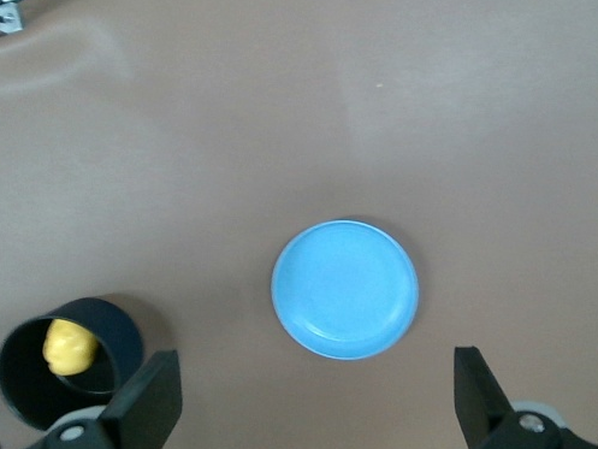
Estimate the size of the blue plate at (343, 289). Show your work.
Real span ≈ 20.1 cm
Opposite edges: (272, 290), (418, 290)
Span in the image = 418 − 272 = 146 px
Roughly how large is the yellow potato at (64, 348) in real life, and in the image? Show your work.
Real span ≈ 6.6 cm
Opposite edges: (44, 342), (92, 357)
Span in the image = √((92 − 44)² + (357 − 342)²) = 50 px
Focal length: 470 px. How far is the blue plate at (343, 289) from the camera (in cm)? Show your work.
Depth = focal length × real span ÷ span in the image = 470 × 20.1 ÷ 146 = 64.7 cm
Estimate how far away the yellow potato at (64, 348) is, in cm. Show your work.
Depth = focal length × real span ÷ span in the image = 470 × 6.6 ÷ 50 = 62.0 cm
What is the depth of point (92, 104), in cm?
66.1
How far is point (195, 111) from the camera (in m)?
0.652
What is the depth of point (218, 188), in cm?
66.3
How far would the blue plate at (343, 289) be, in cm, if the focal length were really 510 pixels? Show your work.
Depth = focal length × real span ÷ span in the image = 510 × 20.1 ÷ 146 = 70.2 cm
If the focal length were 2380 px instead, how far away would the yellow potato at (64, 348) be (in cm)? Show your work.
Depth = focal length × real span ÷ span in the image = 2380 × 6.6 ÷ 50 = 314.2 cm
